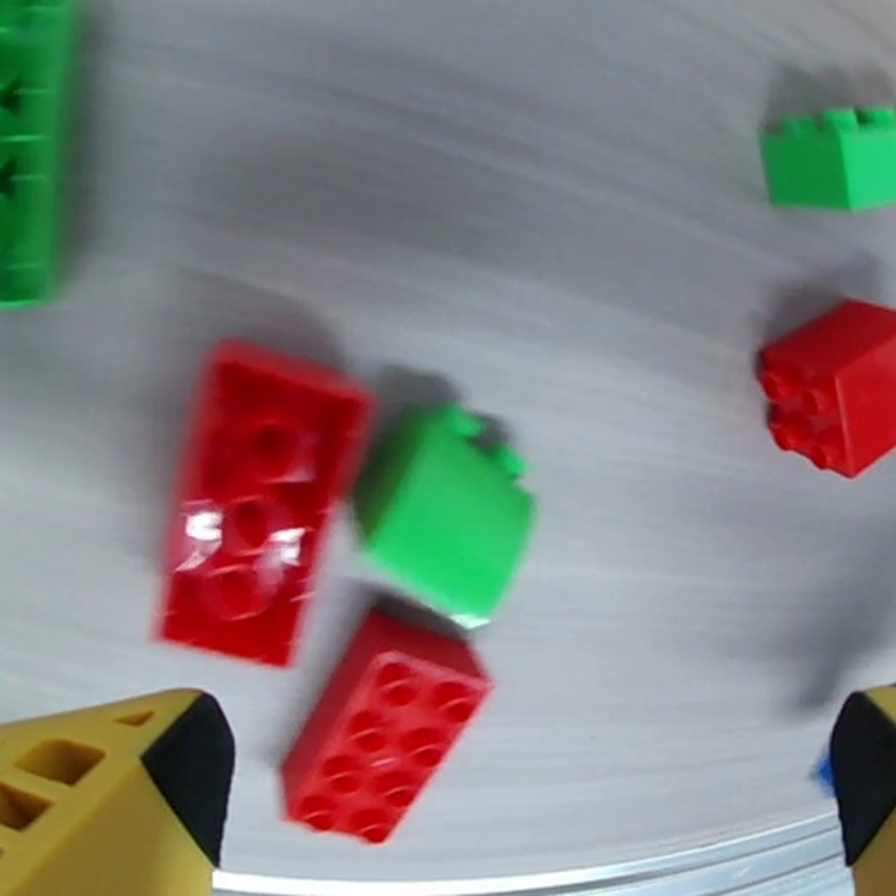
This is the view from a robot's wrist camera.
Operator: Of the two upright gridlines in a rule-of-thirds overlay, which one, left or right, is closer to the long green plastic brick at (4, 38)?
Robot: left
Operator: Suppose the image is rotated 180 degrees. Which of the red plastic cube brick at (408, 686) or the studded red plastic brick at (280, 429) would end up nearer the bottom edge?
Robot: the studded red plastic brick
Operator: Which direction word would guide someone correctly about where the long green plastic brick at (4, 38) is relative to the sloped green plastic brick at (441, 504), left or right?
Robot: left
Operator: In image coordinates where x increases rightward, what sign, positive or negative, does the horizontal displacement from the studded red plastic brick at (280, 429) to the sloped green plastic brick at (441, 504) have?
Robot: positive
